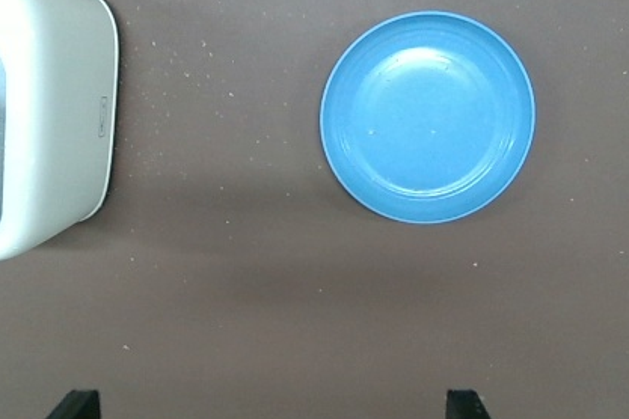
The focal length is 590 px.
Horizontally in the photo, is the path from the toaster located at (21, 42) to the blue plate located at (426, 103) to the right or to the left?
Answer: Right
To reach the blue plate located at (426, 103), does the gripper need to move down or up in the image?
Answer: Up
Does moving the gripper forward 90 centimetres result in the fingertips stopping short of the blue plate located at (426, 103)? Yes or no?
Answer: No
